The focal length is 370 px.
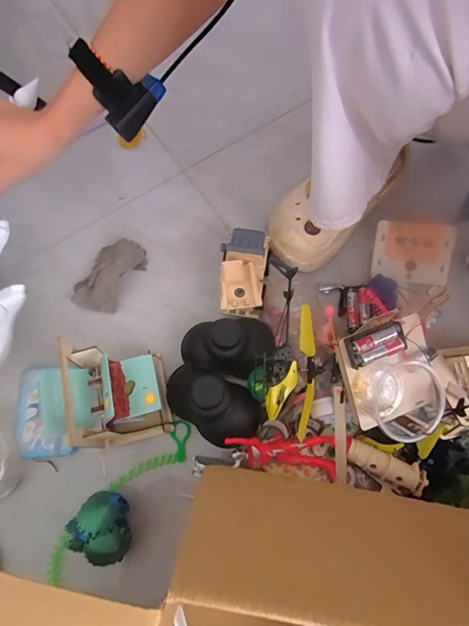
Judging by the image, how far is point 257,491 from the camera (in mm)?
277

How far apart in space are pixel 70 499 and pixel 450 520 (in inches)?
15.46

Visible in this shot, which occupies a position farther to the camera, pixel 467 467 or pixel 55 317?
pixel 55 317

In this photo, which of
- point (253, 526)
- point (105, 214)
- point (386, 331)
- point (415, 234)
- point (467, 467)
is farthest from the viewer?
point (105, 214)

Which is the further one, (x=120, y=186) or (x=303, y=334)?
(x=120, y=186)

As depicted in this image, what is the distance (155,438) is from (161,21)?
429 mm

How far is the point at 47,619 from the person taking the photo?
0.20 m

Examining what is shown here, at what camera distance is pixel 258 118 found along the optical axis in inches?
23.91

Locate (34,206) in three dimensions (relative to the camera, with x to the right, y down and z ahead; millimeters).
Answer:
(-303, -161, 565)

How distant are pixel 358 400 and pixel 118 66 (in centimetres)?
39.6

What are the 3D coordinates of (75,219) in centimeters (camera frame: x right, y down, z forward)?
(-23.9, -14.0, 56.0)

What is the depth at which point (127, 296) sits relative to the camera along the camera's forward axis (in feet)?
1.70

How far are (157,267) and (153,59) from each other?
0.828ft

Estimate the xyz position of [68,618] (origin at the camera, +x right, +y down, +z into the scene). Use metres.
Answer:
(-0.087, 0.161, 0.196)

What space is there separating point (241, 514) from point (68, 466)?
28.8cm

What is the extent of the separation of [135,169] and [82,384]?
13.91 inches

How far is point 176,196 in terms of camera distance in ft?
1.87

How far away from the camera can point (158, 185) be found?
0.57 metres

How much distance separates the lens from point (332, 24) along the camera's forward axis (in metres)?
0.20

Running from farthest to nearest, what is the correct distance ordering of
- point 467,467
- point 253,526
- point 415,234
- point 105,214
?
point 105,214 > point 415,234 > point 467,467 > point 253,526

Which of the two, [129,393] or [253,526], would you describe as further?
[129,393]

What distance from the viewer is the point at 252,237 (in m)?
0.47

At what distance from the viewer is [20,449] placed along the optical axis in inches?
17.46
